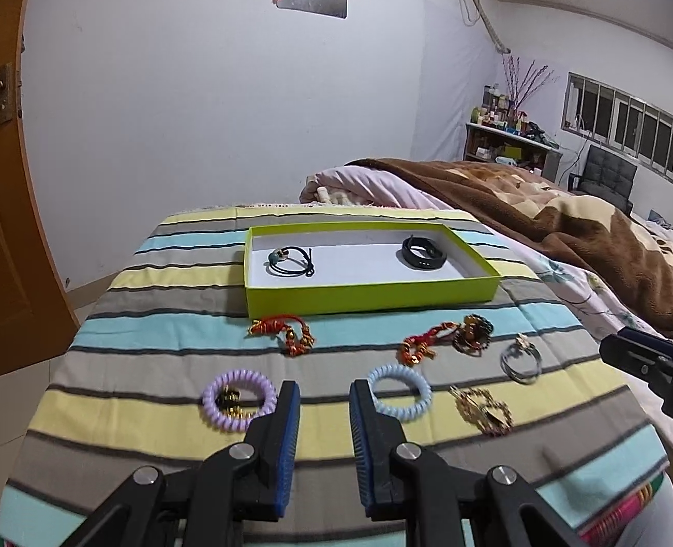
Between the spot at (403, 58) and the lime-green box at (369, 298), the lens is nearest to the lime-green box at (369, 298).
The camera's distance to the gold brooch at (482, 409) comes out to 21.3 centimetres.
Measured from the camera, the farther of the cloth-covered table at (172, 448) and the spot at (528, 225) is the spot at (528, 225).
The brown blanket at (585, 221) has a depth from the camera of 64.8 centimetres.
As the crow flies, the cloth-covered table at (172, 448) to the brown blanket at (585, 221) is 94.8 centimetres.
